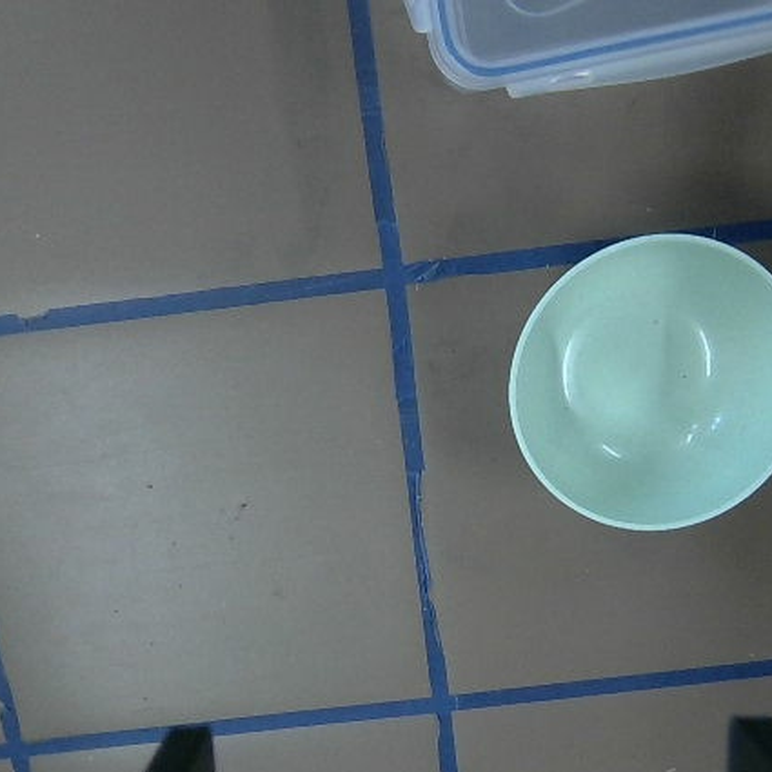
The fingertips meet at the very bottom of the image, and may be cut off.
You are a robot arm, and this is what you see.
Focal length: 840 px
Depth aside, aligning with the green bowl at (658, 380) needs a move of 5 inches to the right and 2 inches up.
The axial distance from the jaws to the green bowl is 11 inches.
